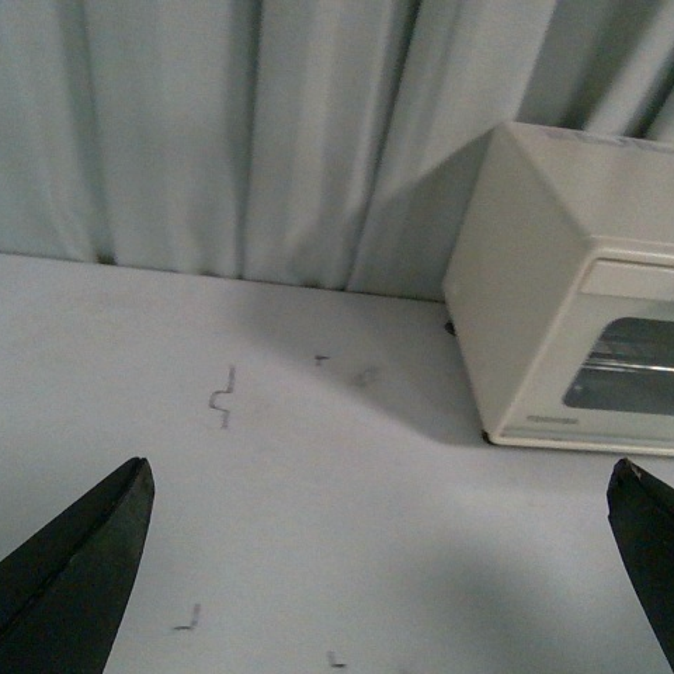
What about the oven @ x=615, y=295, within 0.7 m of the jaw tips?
Yes.
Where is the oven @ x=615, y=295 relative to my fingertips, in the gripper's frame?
Right by 0.169 m, then down by 0.072 m, then forward by 0.226 m.
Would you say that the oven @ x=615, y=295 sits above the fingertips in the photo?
Yes.
